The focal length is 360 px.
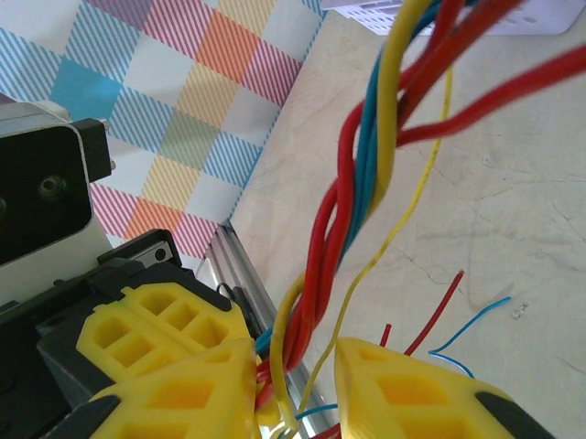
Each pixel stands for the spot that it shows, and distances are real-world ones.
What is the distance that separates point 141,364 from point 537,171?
0.244m

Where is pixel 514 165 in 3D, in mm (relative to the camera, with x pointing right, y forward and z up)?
(150, 238, 37)

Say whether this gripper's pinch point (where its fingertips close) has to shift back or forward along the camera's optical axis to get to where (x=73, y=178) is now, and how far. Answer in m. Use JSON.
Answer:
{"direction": "forward", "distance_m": 0.029}

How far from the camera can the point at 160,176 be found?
65.8 centimetres

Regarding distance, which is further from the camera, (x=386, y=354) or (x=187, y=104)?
(x=187, y=104)

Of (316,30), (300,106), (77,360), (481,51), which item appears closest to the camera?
(77,360)

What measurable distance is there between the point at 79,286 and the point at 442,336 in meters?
0.221

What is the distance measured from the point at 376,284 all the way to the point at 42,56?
0.581m

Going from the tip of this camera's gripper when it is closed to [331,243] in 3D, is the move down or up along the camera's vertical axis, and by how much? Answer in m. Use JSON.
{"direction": "up", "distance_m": 0.030}

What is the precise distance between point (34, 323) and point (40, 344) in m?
0.017

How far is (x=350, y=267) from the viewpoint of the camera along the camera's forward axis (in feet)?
1.140

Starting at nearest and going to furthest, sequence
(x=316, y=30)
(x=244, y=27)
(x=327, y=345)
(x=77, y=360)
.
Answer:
(x=77, y=360) < (x=327, y=345) < (x=244, y=27) < (x=316, y=30)

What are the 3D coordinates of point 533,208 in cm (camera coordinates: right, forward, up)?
(15.0, 21.9, 0.7)

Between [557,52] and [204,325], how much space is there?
28.4cm

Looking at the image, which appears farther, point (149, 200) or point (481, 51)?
point (149, 200)

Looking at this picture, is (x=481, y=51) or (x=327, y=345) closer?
(x=481, y=51)

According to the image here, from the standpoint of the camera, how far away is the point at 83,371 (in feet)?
0.331

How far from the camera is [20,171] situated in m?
0.106

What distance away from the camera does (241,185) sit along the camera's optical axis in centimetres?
71.7

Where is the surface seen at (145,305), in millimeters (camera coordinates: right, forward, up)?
(-50, 125, -30)

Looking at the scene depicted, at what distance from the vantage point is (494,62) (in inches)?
10.91

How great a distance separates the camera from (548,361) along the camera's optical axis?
0.617 ft

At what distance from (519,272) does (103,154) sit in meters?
0.231

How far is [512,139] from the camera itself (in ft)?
0.804

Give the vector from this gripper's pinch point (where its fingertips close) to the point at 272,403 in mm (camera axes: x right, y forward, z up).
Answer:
(-6, 8, -17)

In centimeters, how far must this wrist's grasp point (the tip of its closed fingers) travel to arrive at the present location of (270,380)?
1.0

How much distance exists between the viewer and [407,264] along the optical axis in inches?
11.36
